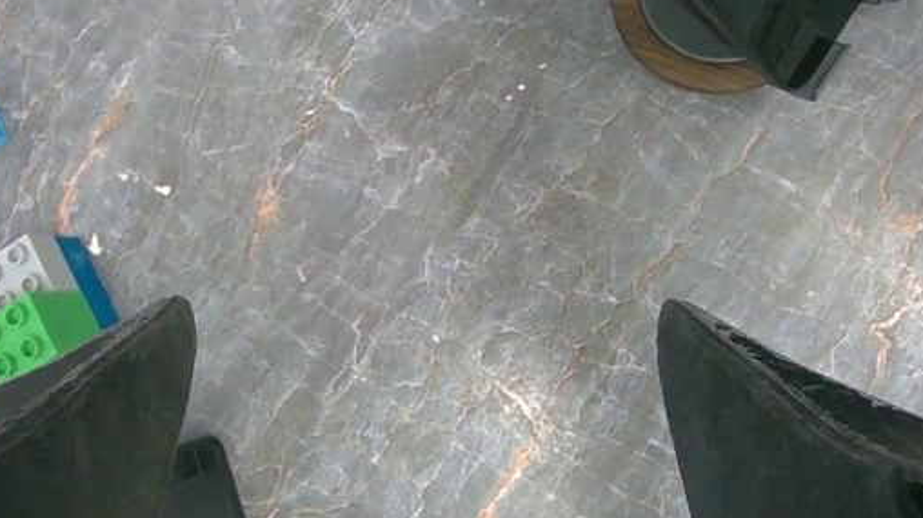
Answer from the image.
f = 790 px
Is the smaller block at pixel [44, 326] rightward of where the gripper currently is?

no

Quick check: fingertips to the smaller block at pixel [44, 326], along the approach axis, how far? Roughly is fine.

I'd say 10 cm.

